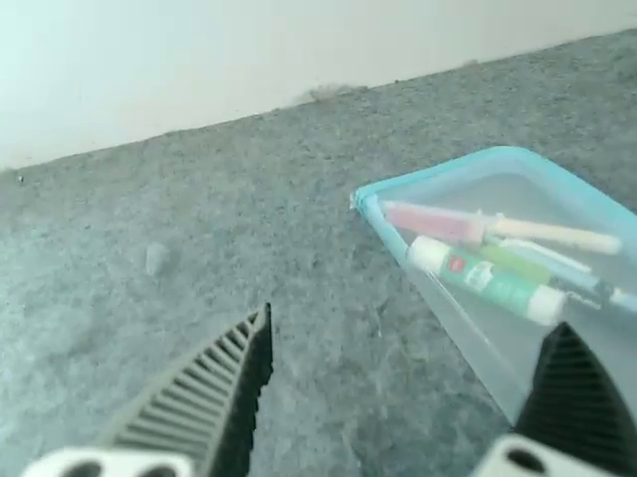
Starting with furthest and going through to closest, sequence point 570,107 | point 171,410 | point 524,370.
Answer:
1. point 570,107
2. point 524,370
3. point 171,410

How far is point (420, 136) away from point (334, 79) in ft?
0.371

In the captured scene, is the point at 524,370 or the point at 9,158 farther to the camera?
the point at 9,158

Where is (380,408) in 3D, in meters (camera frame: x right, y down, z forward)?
(0.028, 0.075, 0.203)

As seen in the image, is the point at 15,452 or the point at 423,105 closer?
the point at 15,452

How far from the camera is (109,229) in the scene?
1.064ft

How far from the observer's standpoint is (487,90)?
0.346 metres

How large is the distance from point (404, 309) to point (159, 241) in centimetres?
17.1

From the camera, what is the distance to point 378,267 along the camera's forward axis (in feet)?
0.829

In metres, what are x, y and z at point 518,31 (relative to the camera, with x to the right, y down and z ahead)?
(0.173, -0.184, 0.392)

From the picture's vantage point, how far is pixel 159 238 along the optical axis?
1.003 feet

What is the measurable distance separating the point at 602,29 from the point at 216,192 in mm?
363

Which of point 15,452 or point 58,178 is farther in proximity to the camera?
point 58,178

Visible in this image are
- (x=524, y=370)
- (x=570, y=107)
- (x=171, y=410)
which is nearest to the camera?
(x=171, y=410)

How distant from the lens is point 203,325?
0.250 meters

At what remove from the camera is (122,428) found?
0.081 m

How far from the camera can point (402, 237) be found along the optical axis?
0.872ft

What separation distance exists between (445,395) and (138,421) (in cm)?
15.2

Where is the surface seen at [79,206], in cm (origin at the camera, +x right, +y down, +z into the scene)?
(-18.6, -2.9, 35.0)

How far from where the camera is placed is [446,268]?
0.798 ft

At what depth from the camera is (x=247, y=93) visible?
1.291 ft

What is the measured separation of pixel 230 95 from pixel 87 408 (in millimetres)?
271

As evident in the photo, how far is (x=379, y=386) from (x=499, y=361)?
2.19 inches
